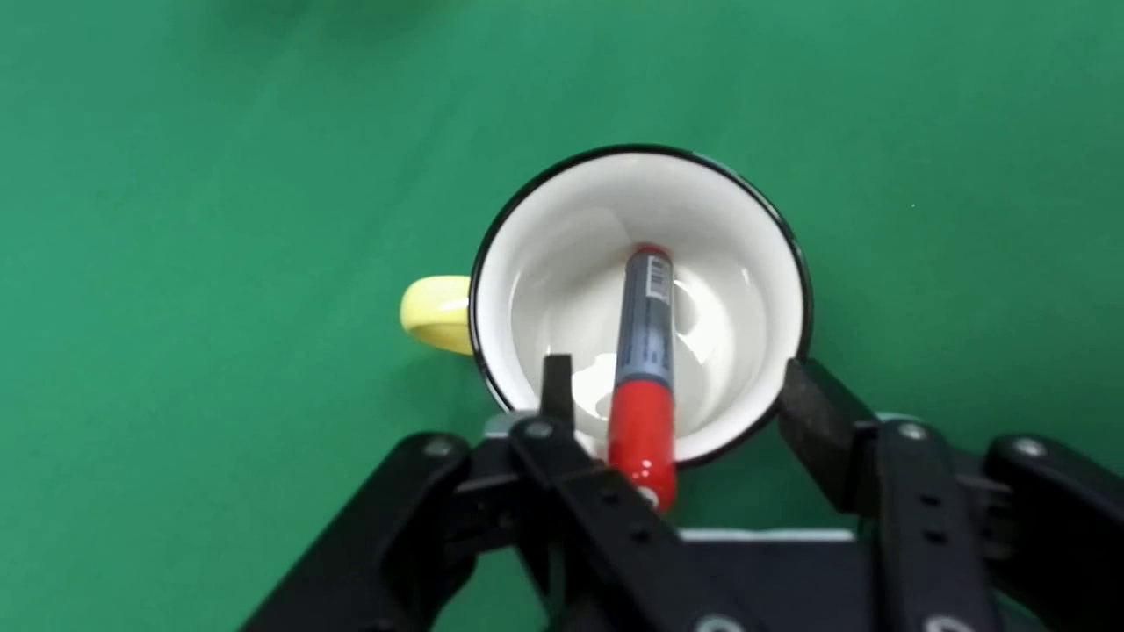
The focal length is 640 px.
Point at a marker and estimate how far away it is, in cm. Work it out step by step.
Pixel: (644, 343)
Edges: (614, 380), (672, 379)
Size in pixels = sqrt((672 - 614)**2 + (380 - 379)**2) = 58 px
Physical size ~ 1.6 cm
Depth = focal length * physical size / size in pixels = 640 * 1.6 / 58 = 17.7 cm
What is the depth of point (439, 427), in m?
0.263
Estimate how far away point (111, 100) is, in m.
0.318
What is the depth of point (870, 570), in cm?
8.9
